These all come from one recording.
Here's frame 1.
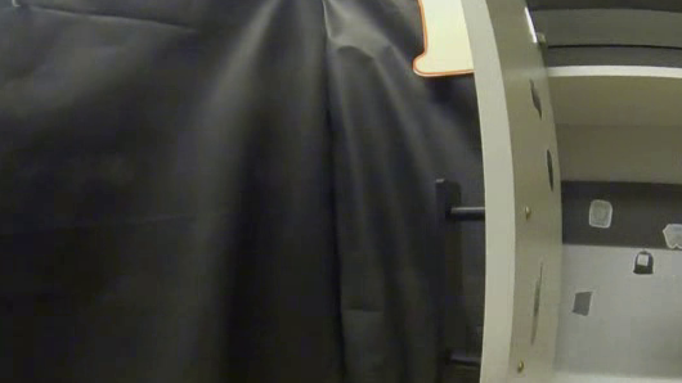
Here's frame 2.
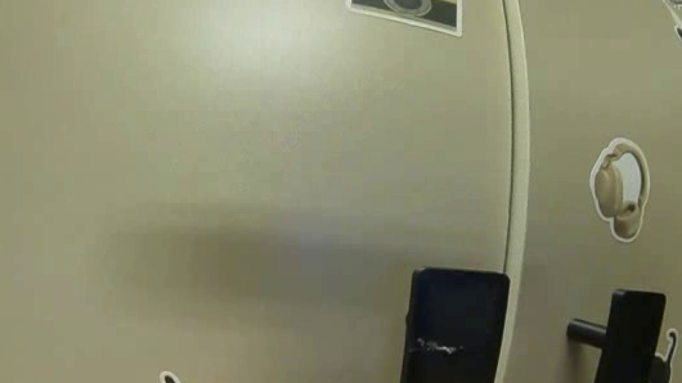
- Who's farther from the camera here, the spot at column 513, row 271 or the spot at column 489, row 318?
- the spot at column 513, row 271
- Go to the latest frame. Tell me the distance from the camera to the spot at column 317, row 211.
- 0.127 metres
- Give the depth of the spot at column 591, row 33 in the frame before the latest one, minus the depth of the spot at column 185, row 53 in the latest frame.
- 0.394 metres
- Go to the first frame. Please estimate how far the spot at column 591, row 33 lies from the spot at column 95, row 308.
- 0.844 metres
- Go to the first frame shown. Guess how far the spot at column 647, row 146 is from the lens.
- 0.531 metres
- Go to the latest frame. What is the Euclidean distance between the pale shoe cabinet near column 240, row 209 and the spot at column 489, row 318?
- 0.081 metres
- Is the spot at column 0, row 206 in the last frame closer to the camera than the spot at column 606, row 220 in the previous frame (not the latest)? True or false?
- true
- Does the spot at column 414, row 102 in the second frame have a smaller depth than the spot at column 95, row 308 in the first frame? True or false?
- true
